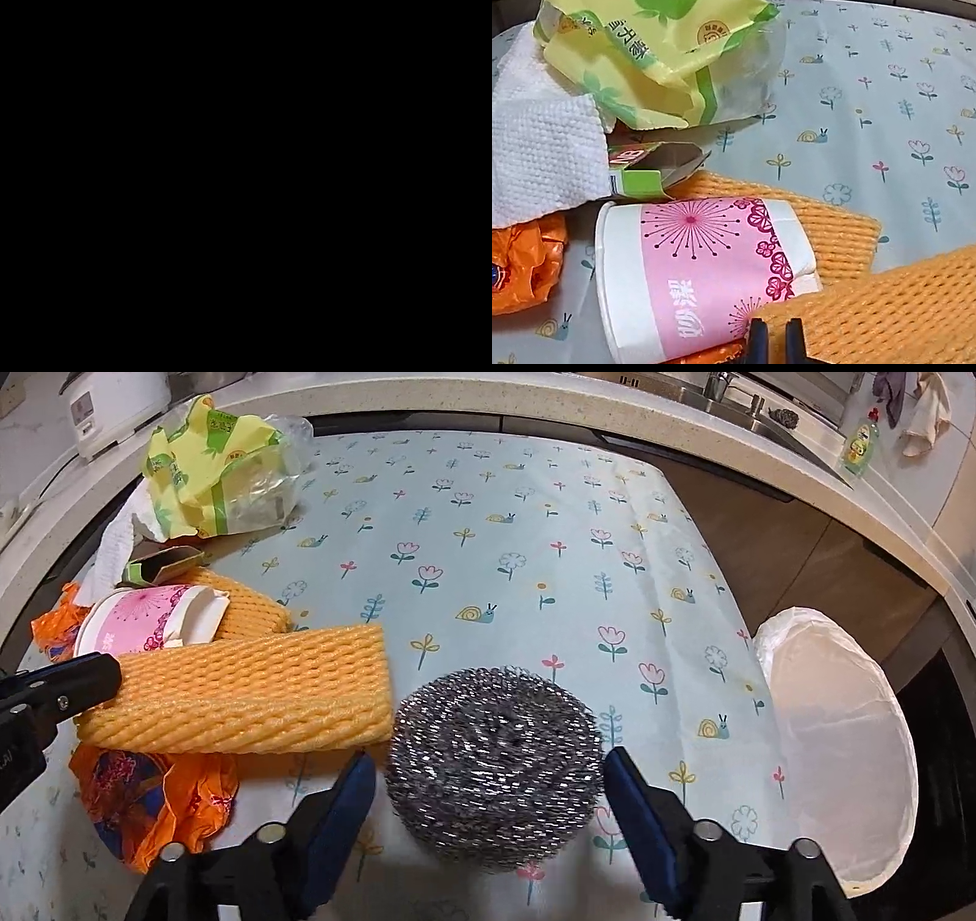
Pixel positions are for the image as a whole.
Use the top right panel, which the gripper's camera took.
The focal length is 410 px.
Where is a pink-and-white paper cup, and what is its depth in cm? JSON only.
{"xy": [702, 271], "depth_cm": 14.9}
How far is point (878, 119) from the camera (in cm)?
27.7
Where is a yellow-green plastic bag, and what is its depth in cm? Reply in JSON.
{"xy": [649, 38], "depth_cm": 21.3}
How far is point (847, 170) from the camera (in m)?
0.246
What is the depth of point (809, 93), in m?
0.292
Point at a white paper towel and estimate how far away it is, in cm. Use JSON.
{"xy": [530, 165], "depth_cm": 17.7}
